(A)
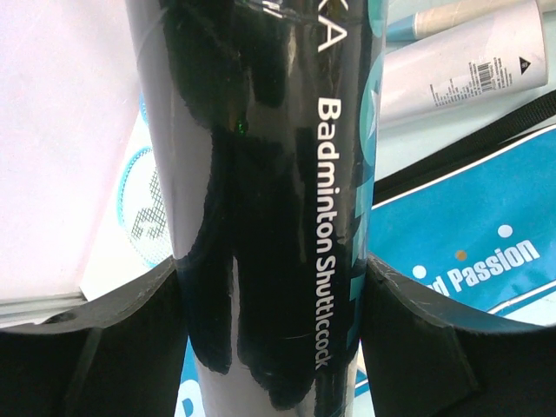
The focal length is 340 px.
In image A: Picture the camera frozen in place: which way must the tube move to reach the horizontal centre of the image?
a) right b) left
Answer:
b)
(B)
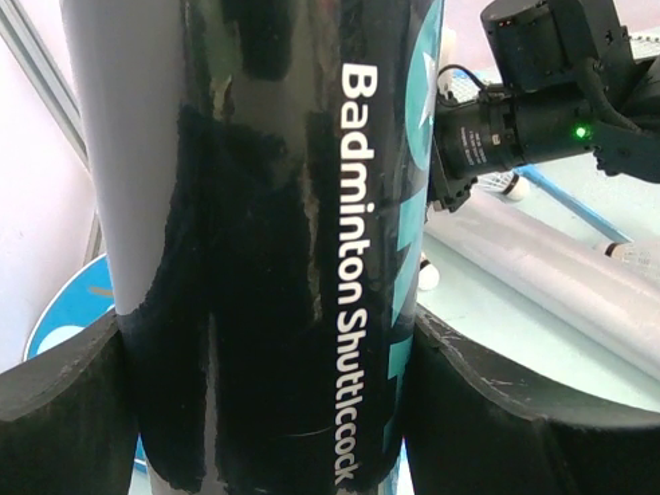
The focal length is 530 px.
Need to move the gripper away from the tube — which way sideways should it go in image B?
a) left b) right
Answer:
a)
